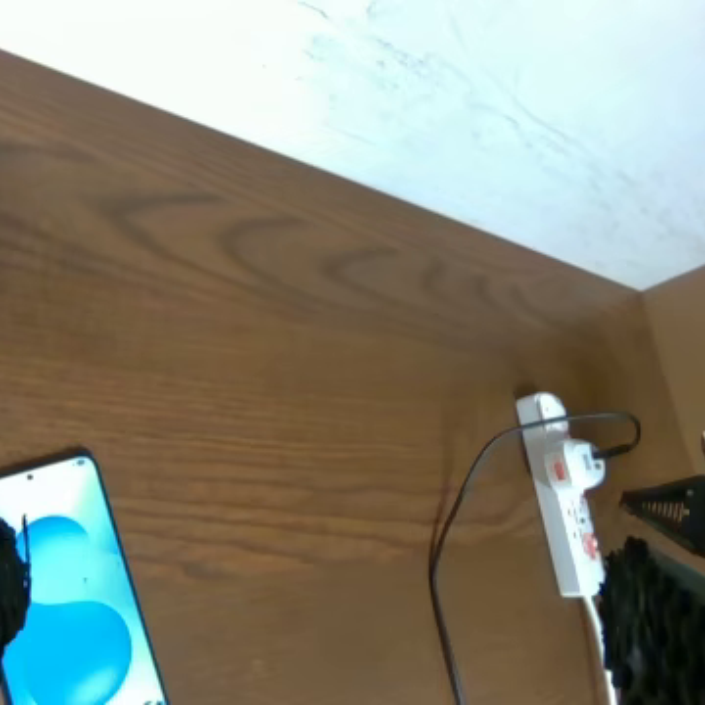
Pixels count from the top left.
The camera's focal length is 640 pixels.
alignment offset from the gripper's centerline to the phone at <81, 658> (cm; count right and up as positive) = -12, -22
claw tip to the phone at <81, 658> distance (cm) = 29
